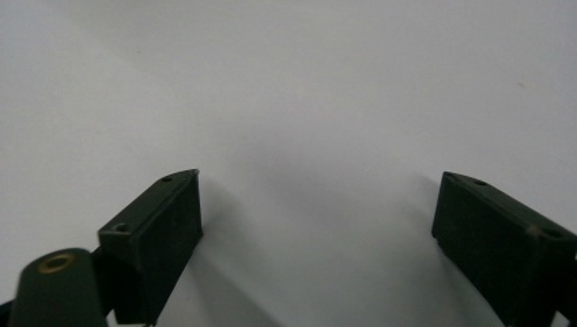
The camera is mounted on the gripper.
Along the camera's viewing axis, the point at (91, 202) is 108 mm out.
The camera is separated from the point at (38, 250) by 100 mm.
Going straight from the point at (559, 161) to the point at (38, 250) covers 194 mm.
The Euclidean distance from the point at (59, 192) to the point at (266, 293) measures 86 mm.
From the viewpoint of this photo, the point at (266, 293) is 93 mm away.
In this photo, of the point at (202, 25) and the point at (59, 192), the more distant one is the point at (202, 25).
